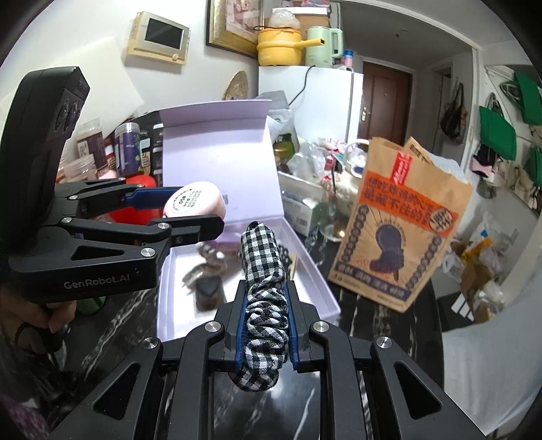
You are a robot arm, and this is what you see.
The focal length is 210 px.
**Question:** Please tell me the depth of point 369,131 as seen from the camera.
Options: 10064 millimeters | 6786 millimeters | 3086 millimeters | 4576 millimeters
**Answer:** 3086 millimeters

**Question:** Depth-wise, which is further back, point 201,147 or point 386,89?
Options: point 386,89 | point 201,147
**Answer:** point 386,89

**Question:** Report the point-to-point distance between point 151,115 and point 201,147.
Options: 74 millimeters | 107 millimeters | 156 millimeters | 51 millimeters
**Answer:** 156 millimeters

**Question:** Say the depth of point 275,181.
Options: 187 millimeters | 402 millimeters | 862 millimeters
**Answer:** 402 millimeters

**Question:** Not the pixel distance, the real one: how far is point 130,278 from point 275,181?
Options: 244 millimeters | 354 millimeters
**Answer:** 354 millimeters

